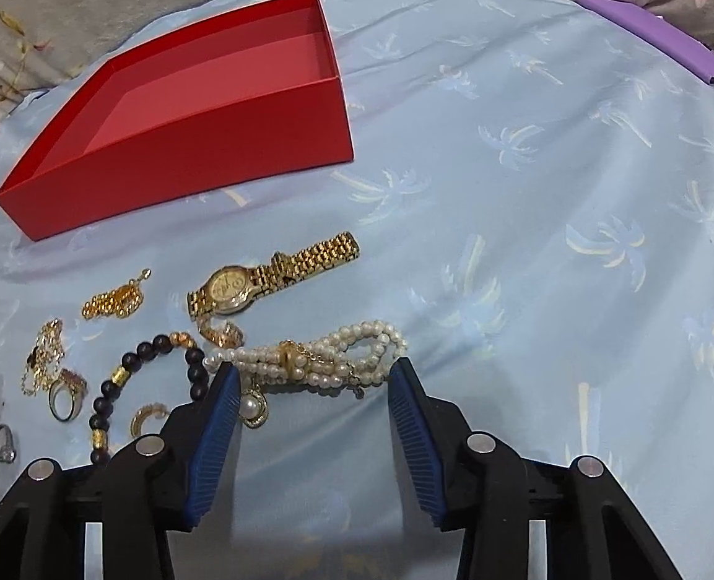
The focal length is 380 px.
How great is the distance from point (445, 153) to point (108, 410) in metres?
0.204

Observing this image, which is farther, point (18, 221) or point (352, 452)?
point (18, 221)

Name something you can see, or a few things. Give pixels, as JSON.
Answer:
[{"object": "pearl bracelet", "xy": [320, 353]}]

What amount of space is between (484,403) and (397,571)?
2.33 inches

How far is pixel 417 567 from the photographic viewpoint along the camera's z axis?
8.9 centimetres

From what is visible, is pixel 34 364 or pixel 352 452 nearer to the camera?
pixel 352 452

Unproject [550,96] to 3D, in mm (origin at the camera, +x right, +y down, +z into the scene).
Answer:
(142, -135, 223)

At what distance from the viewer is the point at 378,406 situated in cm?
12.2

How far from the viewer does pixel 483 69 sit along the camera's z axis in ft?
0.805

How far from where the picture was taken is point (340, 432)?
0.118 m

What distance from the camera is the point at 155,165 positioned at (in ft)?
0.581

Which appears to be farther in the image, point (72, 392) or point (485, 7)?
point (485, 7)

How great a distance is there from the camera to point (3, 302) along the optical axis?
174 millimetres

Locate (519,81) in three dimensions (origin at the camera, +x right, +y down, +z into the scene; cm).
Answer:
(12.5, -15.2, 23.7)

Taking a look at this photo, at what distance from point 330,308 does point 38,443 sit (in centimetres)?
15.0

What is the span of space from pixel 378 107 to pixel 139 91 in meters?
0.277

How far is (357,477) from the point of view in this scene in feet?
0.355

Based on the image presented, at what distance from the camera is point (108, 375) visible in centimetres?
13.8
